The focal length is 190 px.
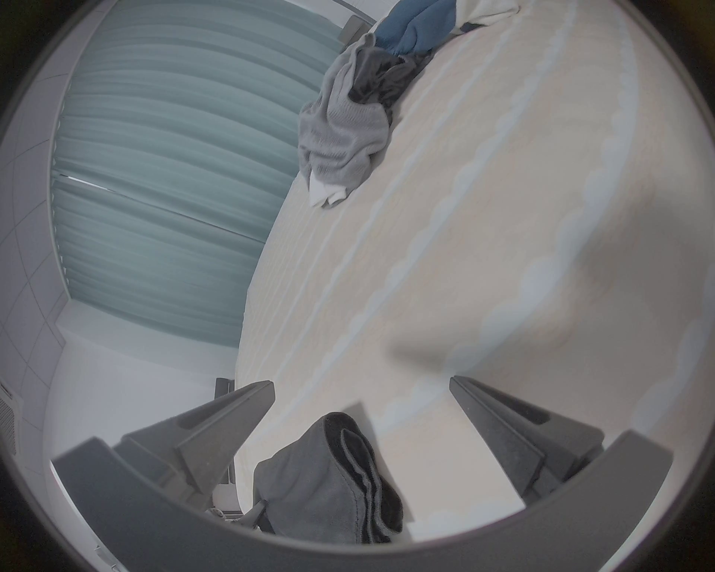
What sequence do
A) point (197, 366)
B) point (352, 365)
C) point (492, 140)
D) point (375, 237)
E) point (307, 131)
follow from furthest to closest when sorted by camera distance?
point (197, 366), point (307, 131), point (375, 237), point (352, 365), point (492, 140)

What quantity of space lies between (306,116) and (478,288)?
0.318m

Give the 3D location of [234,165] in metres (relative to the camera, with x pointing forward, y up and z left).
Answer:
(1.048, 0.832, 0.839)

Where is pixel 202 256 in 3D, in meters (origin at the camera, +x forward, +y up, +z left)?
(1.374, 0.266, 1.333)

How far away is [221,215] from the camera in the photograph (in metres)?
1.232

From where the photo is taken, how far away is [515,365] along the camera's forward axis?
2.63 inches

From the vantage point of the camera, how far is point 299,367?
0.804ft

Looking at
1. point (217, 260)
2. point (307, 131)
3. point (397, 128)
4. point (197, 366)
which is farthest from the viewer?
point (197, 366)

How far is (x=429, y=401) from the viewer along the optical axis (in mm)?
95

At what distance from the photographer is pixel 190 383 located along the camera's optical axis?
180.4 centimetres

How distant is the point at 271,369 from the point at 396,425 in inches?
12.82

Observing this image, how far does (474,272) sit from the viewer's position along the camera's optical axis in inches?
3.74

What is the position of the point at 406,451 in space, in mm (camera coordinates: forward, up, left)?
(94, -100, -30)

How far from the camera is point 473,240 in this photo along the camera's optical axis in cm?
9.9

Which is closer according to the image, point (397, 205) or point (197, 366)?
point (397, 205)

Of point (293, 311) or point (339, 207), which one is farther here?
point (293, 311)

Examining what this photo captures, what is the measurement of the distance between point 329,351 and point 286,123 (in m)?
1.449

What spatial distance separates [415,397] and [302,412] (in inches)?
6.80

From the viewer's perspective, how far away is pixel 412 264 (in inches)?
5.27

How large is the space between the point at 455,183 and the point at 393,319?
107 mm

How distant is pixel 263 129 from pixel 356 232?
1.362m

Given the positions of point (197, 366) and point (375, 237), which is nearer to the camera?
point (375, 237)

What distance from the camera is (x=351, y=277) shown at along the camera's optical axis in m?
0.194
